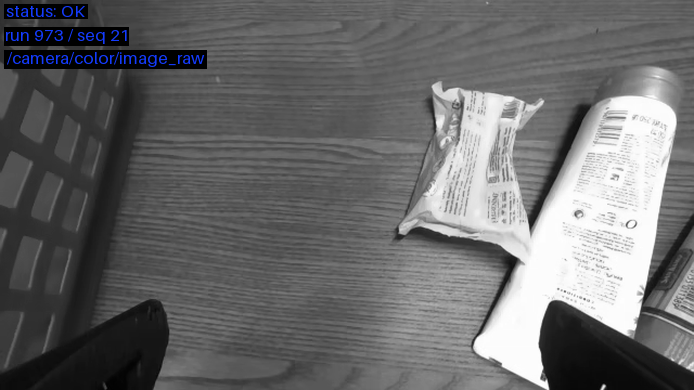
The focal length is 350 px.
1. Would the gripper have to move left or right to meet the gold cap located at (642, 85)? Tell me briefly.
Right, no doubt.
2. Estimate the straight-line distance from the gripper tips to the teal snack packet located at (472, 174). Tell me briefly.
0.161 m from the fingertips.
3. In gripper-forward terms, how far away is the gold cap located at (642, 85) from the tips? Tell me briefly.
Roughly 0.161 m.
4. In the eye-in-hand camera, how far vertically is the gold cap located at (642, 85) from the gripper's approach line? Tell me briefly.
0.038 m up in the tool frame.
